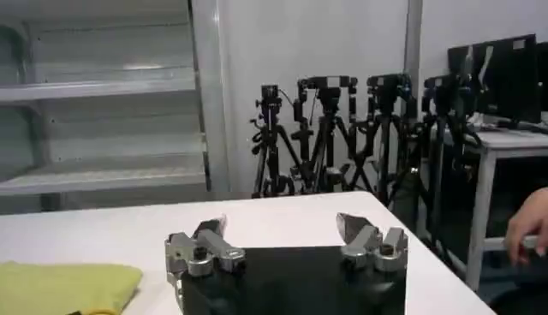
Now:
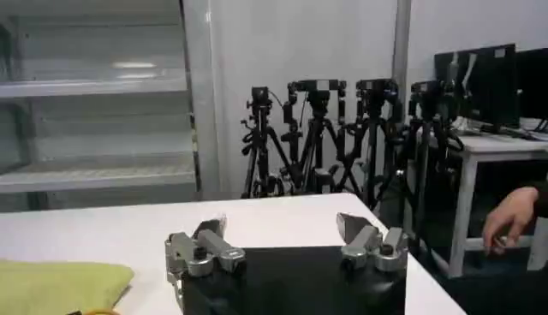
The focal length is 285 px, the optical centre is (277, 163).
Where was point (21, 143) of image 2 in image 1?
[34, 145]
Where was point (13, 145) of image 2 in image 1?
[27, 148]
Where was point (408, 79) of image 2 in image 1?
[420, 74]
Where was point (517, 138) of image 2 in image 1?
[538, 133]
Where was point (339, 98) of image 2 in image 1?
[350, 95]
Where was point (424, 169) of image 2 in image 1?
[439, 166]
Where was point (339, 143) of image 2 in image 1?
[350, 141]
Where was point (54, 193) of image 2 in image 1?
[66, 195]
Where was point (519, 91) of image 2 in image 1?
[540, 84]
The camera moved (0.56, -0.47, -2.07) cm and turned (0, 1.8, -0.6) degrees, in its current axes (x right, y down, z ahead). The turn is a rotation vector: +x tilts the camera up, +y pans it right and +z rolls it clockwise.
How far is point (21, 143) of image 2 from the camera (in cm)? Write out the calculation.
Same point in image 1: (34, 145)
Lens distortion: small
With the camera's turn undone = (34, 145) rotated by (0, -1.8, 0.6) degrees = (18, 142)
Shift in x = 18 - 21 = -3 px, too small to triangulate
Depth: about 139.8 cm
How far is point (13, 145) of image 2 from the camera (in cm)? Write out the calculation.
Same point in image 1: (27, 148)
Lens distortion: small
With the camera's turn undone = (27, 148) rotated by (0, -1.8, 0.6) degrees = (11, 145)
Shift in x = 11 - 13 = -2 px, too small to triangulate
Depth: about 136.5 cm
